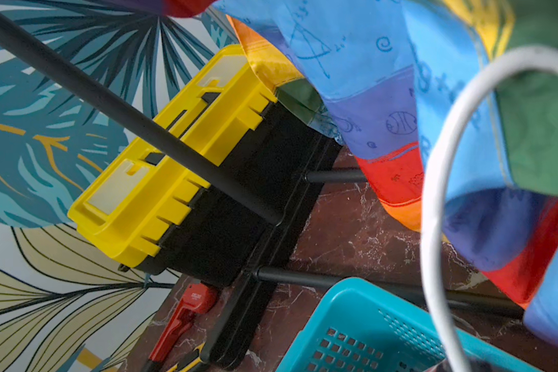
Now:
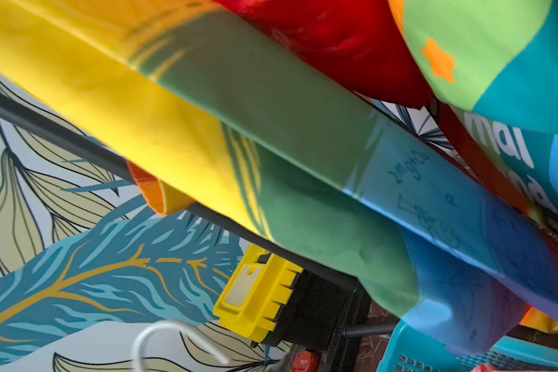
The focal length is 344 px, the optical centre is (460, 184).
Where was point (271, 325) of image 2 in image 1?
[152, 249]
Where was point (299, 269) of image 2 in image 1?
[203, 183]
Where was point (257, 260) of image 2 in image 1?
[145, 158]
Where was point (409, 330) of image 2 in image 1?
[349, 296]
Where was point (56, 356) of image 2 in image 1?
out of view
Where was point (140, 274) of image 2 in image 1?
out of view
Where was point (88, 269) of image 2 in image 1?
out of view
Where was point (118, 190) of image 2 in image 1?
out of view
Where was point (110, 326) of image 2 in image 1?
out of view
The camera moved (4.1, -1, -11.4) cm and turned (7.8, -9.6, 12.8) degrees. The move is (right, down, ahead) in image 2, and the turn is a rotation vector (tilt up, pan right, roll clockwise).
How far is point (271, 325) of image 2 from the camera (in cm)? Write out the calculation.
In image 1: (152, 249)
Lens distortion: small, but non-square pixels can throw off triangulation
Estimated depth ≈ 58.6 cm
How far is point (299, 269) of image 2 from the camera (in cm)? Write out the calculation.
In image 1: (203, 183)
Lens distortion: small, but non-square pixels can throw off triangulation
Estimated depth ≈ 63.1 cm
